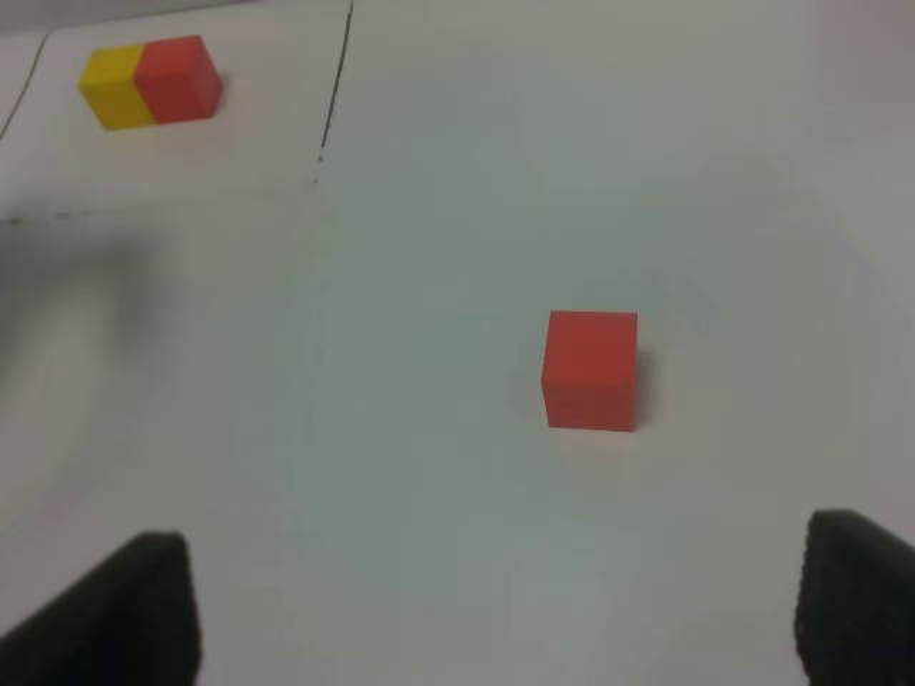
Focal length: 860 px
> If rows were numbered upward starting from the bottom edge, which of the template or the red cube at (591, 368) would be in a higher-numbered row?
the template
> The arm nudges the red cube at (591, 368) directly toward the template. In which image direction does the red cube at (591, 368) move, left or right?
left
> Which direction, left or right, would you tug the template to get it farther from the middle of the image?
left
